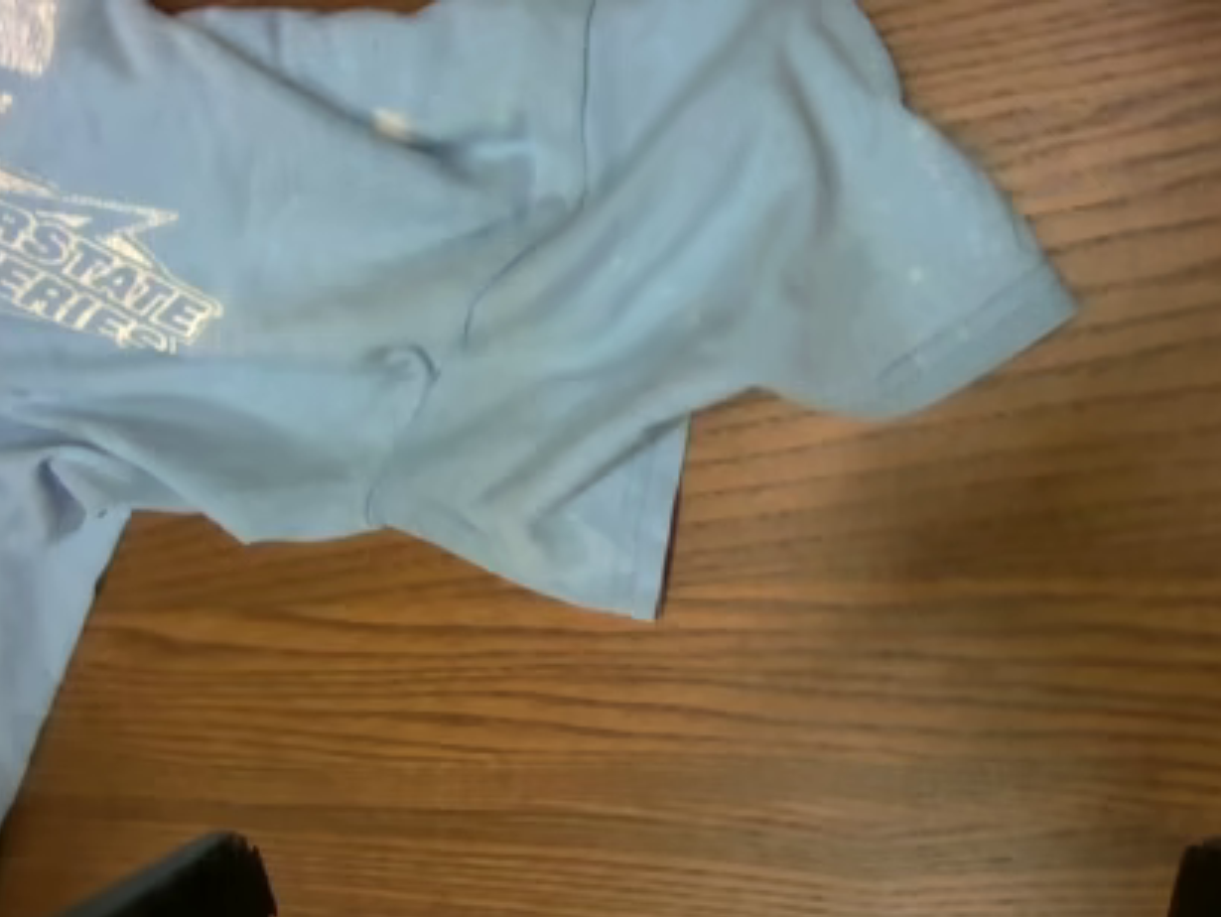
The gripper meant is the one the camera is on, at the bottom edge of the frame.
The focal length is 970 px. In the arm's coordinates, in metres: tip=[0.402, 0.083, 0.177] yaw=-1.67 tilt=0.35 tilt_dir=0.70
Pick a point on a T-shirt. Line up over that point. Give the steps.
T-shirt: at (314, 278)
Spot straight below the gripper: (891, 539)
Gap right in the picture ≈ -0.184 m
Gap up in the picture ≈ 0.074 m
Picture right, in the arm's axes = (cos(yaw), sin(yaw)) = (cos(-1.67), sin(-1.67)) = (-0.099, -0.995)
Picture up, in the arm's axes = (-sin(yaw), cos(yaw)) = (0.995, -0.099)
Move = gap right × picture right + gap up × picture up = -0.184 × (-0.099, -0.995) + 0.074 × (0.995, -0.099) = (0.092, 0.176) m
Target = tip + move = (0.402, 0.083) + (0.092, 0.176) = (0.494, 0.259) m
Distance to move = √(0.092² + 0.176²) = 0.199 m
Already lined up (within 0.02 m)? 0.199 ≥ 0.02, so no
